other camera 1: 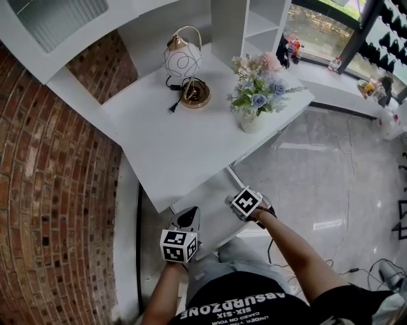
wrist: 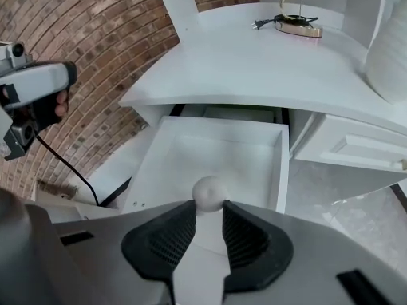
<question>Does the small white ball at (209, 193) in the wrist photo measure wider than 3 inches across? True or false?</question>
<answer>false</answer>
